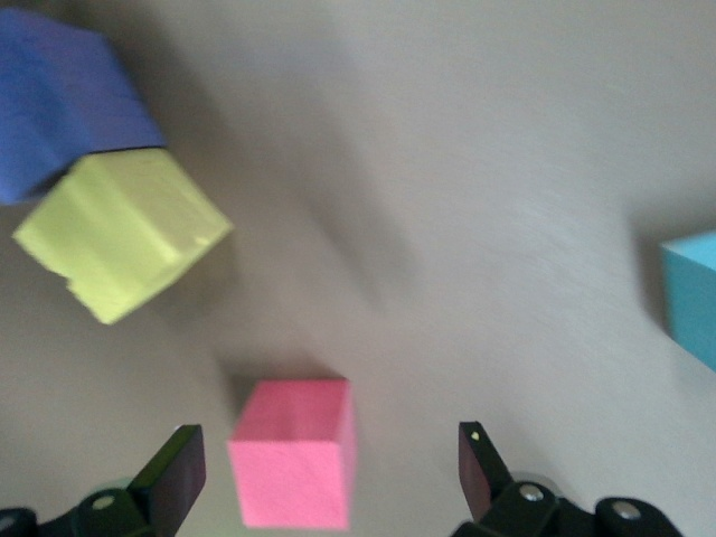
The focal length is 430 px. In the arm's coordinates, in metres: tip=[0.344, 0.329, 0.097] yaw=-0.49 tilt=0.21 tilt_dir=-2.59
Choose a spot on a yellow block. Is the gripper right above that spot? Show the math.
Yellow block: pixel (125, 223)
Spot straight below the gripper: (359, 319)
Offset right in the picture ≈ -0.097 m
Offset up in the picture ≈ 0.069 m
Picture right, in the arm's axes = (cos(yaw), sin(yaw)) = (cos(-0.49), sin(-0.49)) = (0.882, -0.471)
Picture up, in the arm's axes = (-sin(yaw), cos(yaw)) = (0.471, 0.882)
Move = offset right * picture right + offset up * picture up = -0.097 * (0.882, -0.471) + 0.069 * (0.471, 0.882) = (-0.053, 0.107) m
Goal = tip + move = (0.344, 0.329) + (-0.053, 0.107) = (0.291, 0.436) m
Length of the move = sqrt((-0.053)^2 + 0.107^2) = 0.119 m
Lined up (within 0.02 m)? 0.119 >= 0.02, so no
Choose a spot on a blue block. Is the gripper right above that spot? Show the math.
Blue block: pixel (689, 257)
Spot straight below the gripper: (359, 319)
Offset right in the picture ≈ 0.167 m
Offset up in the picture ≈ 0.047 m
Picture right, in the arm's axes = (cos(yaw), sin(yaw)) = (cos(-0.49), sin(-0.49)) = (0.882, -0.471)
Picture up, in the arm's axes = (-sin(yaw), cos(yaw)) = (0.471, 0.882)
Move = offset right * picture right + offset up * picture up = 0.167 * (0.882, -0.471) + 0.047 * (0.471, 0.882) = (0.169, -0.037) m
Goal = tip + move = (0.344, 0.329) + (0.169, -0.037) = (0.513, 0.292) m
Length of the move = sqrt(0.169^2 + (-0.037)^2) = 0.173 m
Lined up (within 0.02 m)? 0.173 >= 0.02, so no
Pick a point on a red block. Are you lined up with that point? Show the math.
Red block: pixel (292, 444)
Spot straight below the gripper: (359, 319)
Offset right in the picture ≈ -0.029 m
Offset up in the picture ≈ -0.047 m
Picture right, in the arm's axes = (cos(yaw), sin(yaw)) = (cos(-0.49), sin(-0.49)) = (0.882, -0.471)
Picture up, in the arm's axes = (-sin(yaw), cos(yaw)) = (0.471, 0.882)
Move = offset right * picture right + offset up * picture up = -0.029 * (0.882, -0.471) + (-0.047) * (0.471, 0.882) = (-0.048, -0.028) m
Goal = tip + move = (0.344, 0.329) + (-0.048, -0.028) = (0.296, 0.301) m
Length of the move = sqrt((-0.048)^2 + (-0.028)^2) = 0.056 m
Lined up (within 0.02 m)? 0.056 >= 0.02, so no
